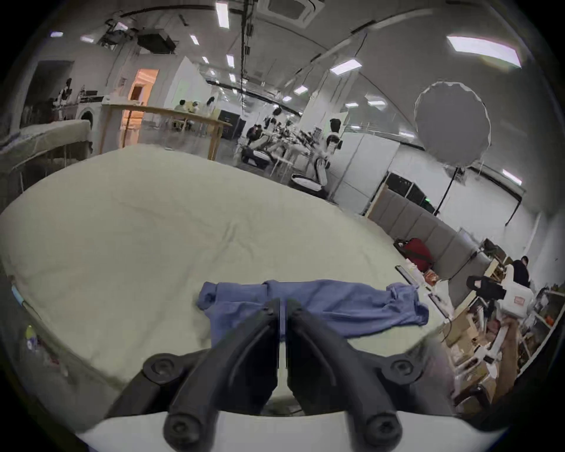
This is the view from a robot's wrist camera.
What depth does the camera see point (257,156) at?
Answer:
357.8 cm
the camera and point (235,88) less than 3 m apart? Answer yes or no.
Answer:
no
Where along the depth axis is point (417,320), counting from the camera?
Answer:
34.2 cm
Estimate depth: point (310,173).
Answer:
477.7 cm
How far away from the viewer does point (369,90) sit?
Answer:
515.1 cm
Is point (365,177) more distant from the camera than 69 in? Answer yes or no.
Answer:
yes
